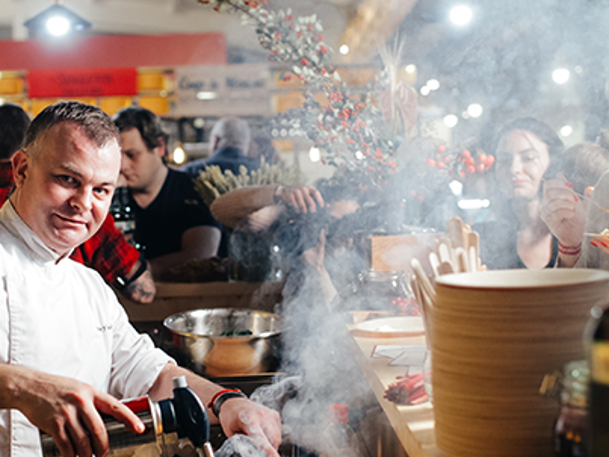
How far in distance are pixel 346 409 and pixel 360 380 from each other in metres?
0.29

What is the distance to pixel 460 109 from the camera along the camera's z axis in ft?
21.2

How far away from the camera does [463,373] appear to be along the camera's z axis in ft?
3.30

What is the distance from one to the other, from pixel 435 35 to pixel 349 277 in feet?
22.7

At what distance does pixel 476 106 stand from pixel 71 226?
6.76 metres

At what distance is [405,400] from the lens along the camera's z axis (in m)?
1.45

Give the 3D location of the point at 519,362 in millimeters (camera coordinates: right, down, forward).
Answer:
(247, 155, 970)

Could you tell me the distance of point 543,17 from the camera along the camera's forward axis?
506 cm

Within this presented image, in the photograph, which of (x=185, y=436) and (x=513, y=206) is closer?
(x=185, y=436)

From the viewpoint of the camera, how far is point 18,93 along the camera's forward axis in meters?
9.17

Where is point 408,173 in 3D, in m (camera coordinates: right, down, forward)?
(0.34, -0.18, 2.81)

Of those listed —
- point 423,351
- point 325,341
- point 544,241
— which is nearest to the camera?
point 423,351

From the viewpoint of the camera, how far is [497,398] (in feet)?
3.26

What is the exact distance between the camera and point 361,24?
9969 millimetres

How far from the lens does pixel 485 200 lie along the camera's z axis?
324cm

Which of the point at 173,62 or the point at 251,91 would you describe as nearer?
the point at 251,91

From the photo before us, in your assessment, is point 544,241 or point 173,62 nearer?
point 544,241

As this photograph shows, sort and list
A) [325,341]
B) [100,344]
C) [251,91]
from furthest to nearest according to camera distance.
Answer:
[251,91] → [325,341] → [100,344]

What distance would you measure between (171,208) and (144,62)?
19.2ft

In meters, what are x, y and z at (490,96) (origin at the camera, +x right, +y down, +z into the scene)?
(1.77, -1.25, 8.21)

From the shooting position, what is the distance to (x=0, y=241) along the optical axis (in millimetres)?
1984

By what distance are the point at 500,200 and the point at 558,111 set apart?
644 cm

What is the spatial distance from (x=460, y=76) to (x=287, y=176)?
6405 mm
